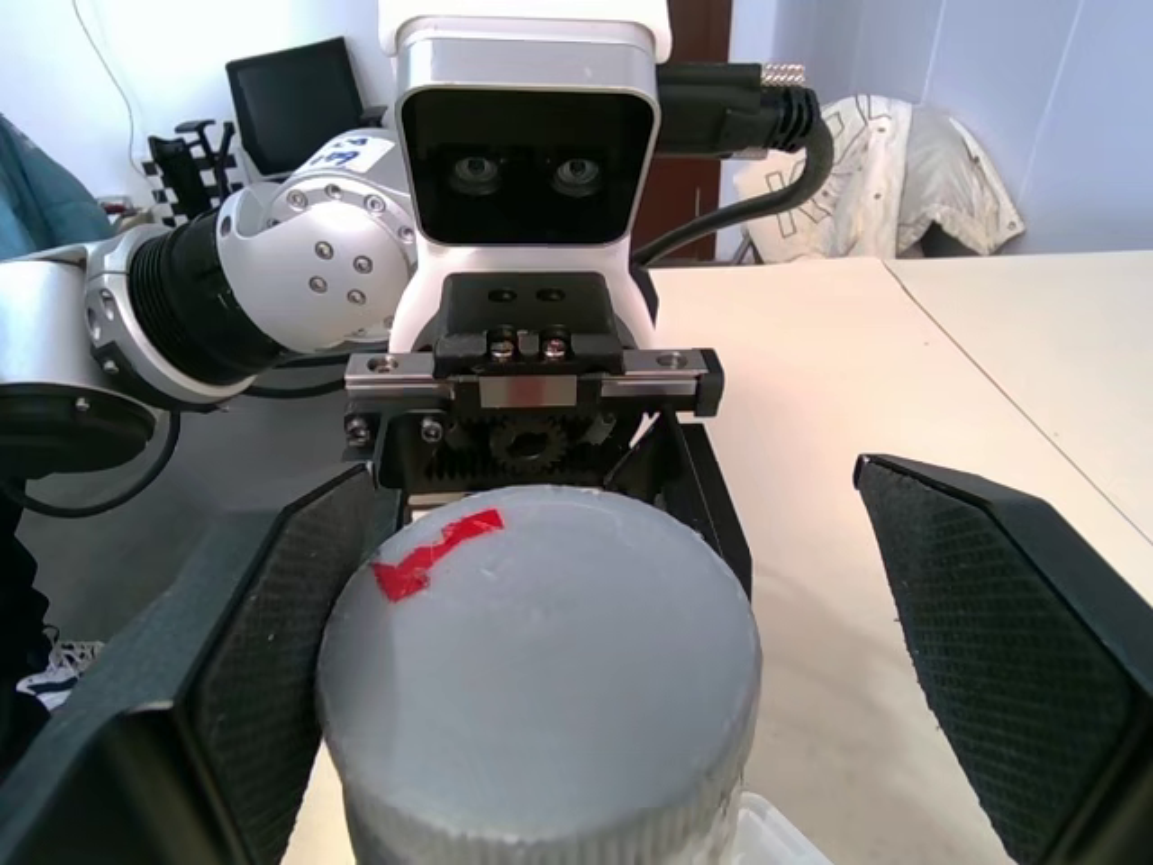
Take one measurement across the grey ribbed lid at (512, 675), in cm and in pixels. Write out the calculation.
Actual span ≈ 4.5 cm
Endpoints: (317, 675), (759, 675)
Span in pixels = 759 - 317 = 442 px
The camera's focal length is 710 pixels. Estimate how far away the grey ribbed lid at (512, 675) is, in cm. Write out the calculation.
Depth = focal length * actual span / span in pixels = 710 * 4.5 / 442 = 7.2 cm
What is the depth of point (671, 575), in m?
0.08
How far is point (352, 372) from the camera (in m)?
0.14
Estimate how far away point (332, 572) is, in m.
0.08
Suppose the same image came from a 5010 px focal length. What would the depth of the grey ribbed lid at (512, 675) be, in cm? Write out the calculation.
Depth = focal length * actual span / span in pixels = 5010 * 4.5 / 442 = 51.0 cm
